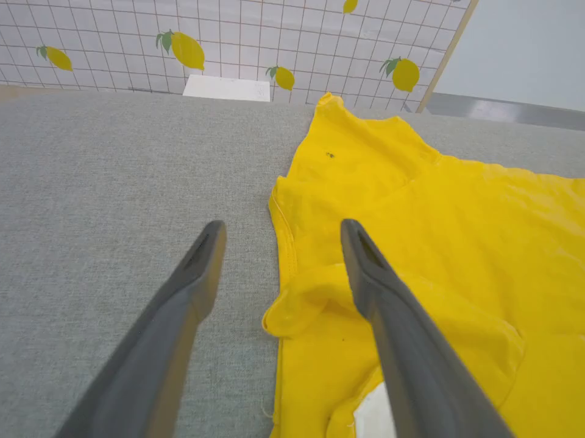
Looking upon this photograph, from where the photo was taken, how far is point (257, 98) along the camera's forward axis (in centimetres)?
74.2

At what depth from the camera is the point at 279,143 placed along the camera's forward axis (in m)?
0.285

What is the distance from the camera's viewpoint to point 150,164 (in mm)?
241

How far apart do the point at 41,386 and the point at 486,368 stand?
24.1cm

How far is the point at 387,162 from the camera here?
0.277 meters

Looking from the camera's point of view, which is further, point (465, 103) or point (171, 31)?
point (465, 103)

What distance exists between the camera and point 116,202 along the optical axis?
0.212m

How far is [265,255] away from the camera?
7.92 inches

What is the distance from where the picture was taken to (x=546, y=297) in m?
0.211

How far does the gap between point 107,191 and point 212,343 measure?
14.3cm

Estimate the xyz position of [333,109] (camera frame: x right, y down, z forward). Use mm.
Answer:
(44, -119, 322)

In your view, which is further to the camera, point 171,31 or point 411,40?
point 411,40

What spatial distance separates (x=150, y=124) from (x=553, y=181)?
40.5cm

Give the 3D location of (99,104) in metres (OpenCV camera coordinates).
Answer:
(-0.206, -0.123, 0.297)

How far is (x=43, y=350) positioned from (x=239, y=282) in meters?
0.112

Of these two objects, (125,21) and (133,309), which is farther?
(125,21)

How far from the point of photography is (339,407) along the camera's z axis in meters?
0.146

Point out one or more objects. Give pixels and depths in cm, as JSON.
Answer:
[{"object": "garment", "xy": [493, 243], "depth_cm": 23.5}]
